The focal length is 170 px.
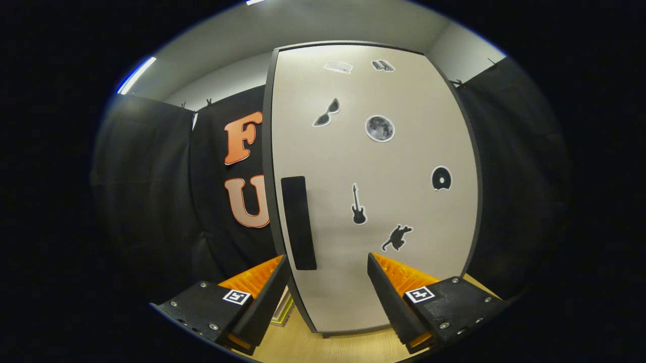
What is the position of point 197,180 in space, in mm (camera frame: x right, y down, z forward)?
(-645, -45, 636)

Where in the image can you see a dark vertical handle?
(299,223)

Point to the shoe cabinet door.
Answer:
(373, 191)

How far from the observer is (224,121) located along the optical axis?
62.7 cm

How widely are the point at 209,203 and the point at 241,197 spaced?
0.208 metres

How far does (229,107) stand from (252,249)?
31.35 inches

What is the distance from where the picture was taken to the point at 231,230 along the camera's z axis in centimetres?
63.6

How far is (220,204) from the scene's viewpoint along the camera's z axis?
2.084 ft

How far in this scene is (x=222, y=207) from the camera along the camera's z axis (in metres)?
0.635

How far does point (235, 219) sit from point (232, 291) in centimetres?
66.7

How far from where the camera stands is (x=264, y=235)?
0.631 metres

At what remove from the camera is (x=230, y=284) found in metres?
0.080

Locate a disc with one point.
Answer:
[441, 178]

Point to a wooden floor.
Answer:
(328, 348)

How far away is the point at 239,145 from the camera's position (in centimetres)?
62.1

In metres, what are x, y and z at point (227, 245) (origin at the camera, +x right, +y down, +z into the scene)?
(-0.474, 0.310, 0.636)

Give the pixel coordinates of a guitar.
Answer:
(356, 208)

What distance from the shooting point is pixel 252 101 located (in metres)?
0.625

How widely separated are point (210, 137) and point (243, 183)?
0.352 metres

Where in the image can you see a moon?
(379,128)
